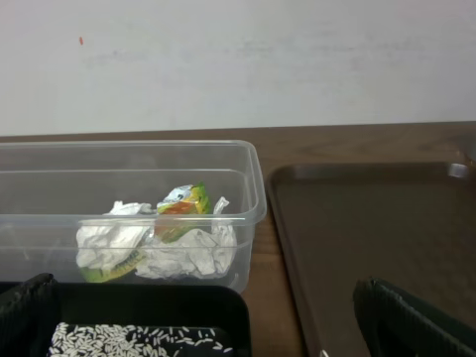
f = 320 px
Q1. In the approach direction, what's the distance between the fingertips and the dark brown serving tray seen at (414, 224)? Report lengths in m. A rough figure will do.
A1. Around 0.23 meters forward.

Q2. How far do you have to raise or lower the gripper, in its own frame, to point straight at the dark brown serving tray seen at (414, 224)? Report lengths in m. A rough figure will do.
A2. It's 0.13 meters down.

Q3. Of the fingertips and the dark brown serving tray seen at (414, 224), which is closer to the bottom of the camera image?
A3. The fingertips are nearer the bottom of the camera image than the dark brown serving tray seen at (414, 224).

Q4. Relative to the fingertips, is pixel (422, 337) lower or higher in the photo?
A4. In the photo, pixel (422, 337) appears lower than the fingertips.

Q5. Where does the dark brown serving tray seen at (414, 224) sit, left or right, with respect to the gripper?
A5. Should be right.

